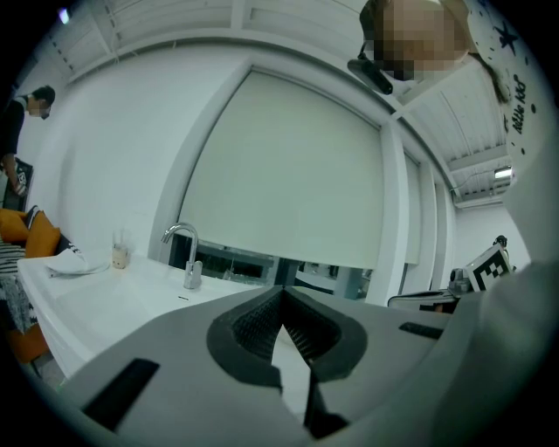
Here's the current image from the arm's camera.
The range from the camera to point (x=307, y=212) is 828 millimeters.
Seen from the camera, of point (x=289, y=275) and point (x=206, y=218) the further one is point (x=289, y=275).
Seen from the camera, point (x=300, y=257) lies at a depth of 814 millimeters.
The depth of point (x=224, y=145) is 734 millimeters.
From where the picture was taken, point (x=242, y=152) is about 756 millimeters away.
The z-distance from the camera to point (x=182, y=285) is 443 millimeters.
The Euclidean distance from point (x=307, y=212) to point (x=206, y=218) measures 612 millimeters.
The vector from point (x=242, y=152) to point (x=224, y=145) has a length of 132 millimeters.
